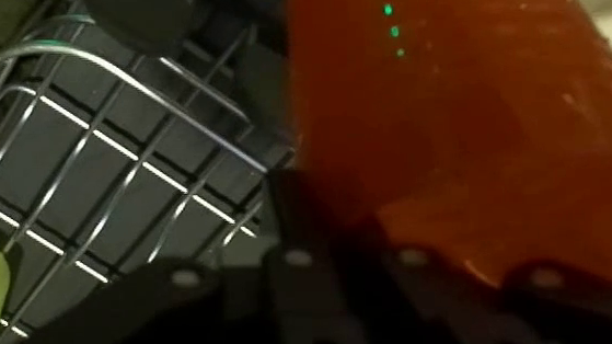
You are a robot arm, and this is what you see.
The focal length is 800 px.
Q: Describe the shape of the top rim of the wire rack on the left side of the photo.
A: Curved, with a rounded corner
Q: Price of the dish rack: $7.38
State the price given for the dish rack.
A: $7.38
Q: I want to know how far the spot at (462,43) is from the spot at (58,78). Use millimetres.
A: 291
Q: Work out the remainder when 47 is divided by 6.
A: The remainder is 5.
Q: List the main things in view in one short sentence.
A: A silver wire rack, a large glossy orange-red object and dark gripper parts are in view.
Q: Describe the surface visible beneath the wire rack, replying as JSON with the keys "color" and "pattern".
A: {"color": "dark gray", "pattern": "light straight lines"}
